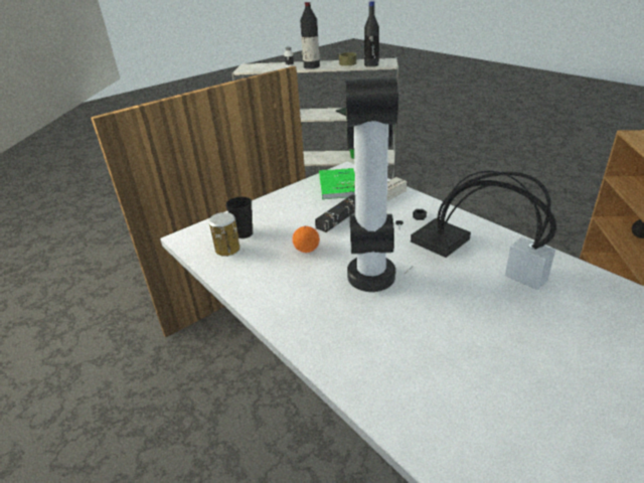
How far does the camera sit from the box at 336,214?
1.48 meters.
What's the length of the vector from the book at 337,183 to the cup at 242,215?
About 0.42 meters, straight-line.
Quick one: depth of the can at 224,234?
Approximately 1.34 meters.
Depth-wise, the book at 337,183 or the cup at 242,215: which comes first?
The cup is the nearer one.
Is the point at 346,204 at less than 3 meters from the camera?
Yes.
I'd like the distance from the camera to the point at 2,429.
1.71 meters.
